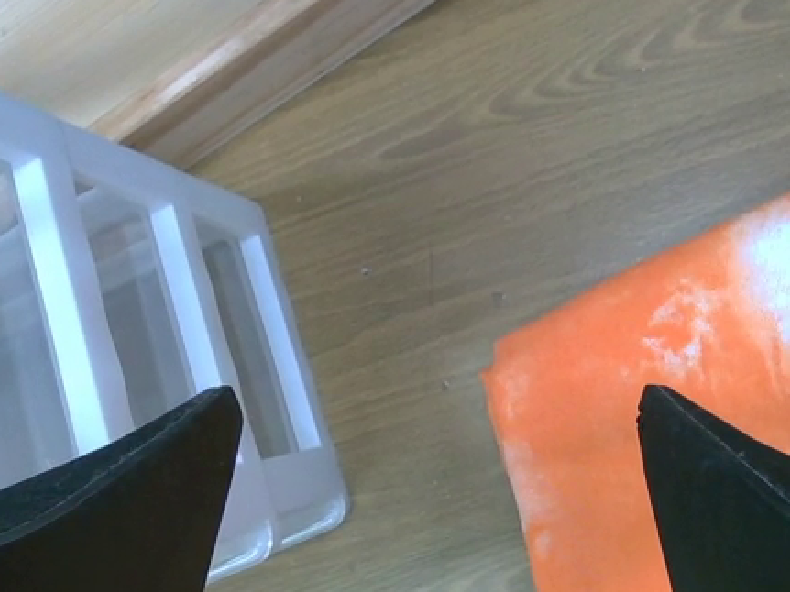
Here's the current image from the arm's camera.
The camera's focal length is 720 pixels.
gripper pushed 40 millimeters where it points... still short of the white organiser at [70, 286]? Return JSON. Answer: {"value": true}
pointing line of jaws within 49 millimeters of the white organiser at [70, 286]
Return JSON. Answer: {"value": false}
